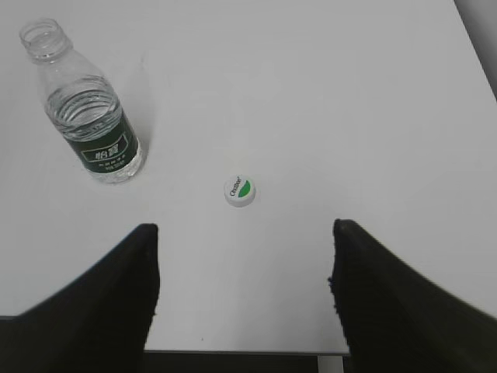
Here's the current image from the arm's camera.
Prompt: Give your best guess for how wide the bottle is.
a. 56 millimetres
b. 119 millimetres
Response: a

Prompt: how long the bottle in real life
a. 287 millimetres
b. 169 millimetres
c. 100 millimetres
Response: b

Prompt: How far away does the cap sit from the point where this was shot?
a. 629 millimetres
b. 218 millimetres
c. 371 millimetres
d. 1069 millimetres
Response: c

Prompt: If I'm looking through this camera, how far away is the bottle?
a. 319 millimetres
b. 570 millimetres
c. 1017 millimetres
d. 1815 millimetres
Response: a

